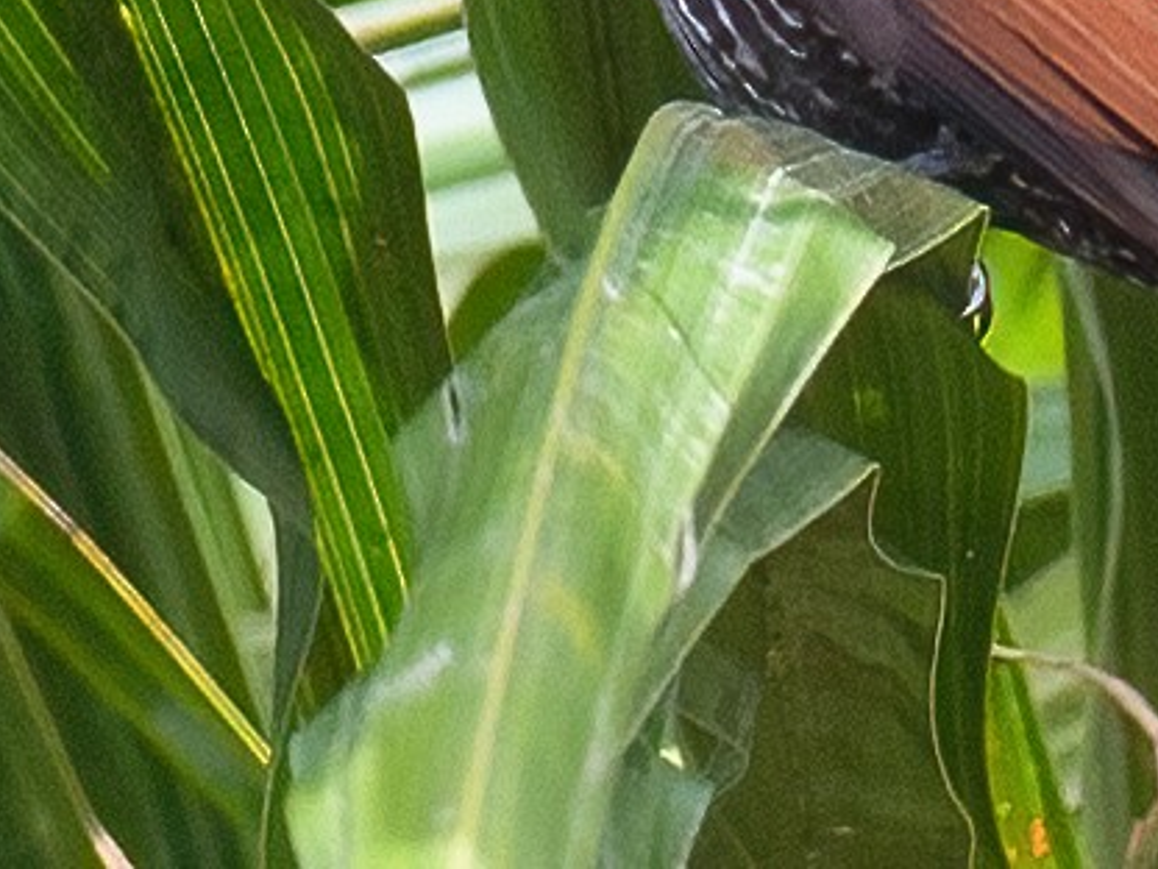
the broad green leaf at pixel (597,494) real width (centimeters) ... 3.4
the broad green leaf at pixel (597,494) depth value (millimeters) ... 488
